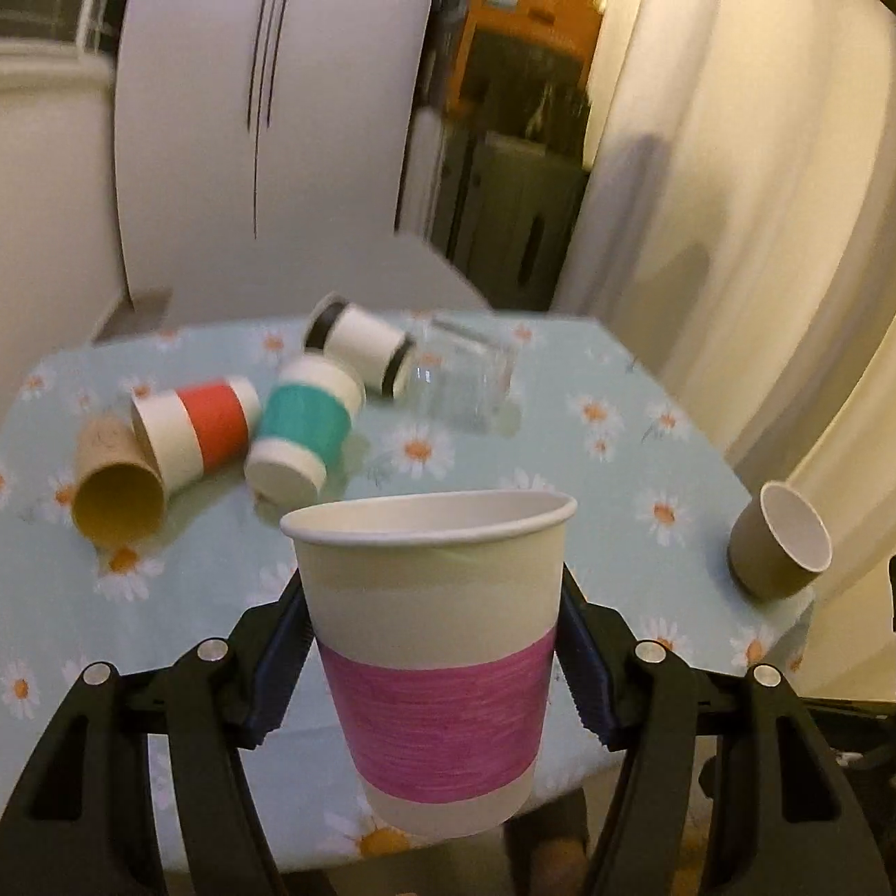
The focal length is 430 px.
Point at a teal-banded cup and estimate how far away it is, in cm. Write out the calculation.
Position in the image: (316, 400)
Endpoints: (270, 501), (334, 359)
Size in the image = √((334 − 270)² + (501 − 359)²) = 156 px
Physical size ≈ 11.0 cm
Depth = focal length × physical size ÷ size in the image = 430 × 11.0 ÷ 156 = 30.3 cm
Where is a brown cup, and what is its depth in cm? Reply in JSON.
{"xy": [779, 546], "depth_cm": 24.5}
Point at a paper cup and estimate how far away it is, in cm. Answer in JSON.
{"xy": [120, 495], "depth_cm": 23.8}
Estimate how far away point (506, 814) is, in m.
0.088
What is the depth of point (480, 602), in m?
0.072
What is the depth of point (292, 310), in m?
0.559
